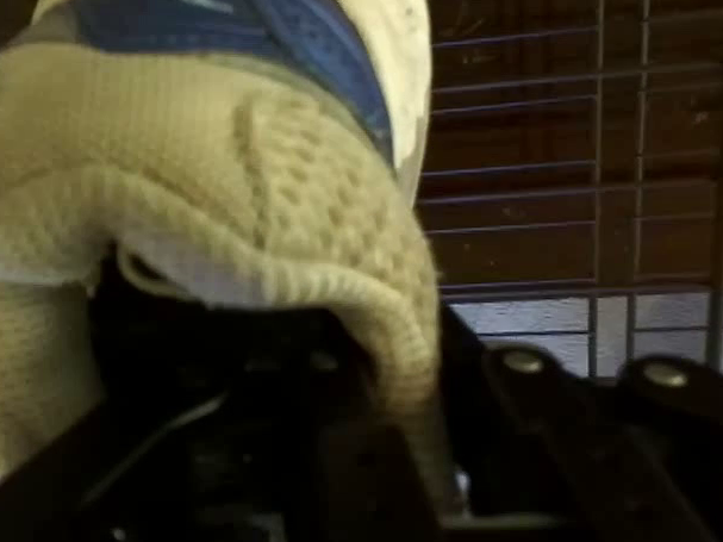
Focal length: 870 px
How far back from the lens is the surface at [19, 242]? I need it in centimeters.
10.7 cm
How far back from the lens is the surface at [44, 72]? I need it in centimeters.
10.9 cm
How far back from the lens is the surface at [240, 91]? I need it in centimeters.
11.0 cm
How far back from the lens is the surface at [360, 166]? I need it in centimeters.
11.9 cm
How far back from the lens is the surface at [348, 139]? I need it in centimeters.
11.9 cm
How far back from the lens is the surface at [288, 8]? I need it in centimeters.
12.6 cm
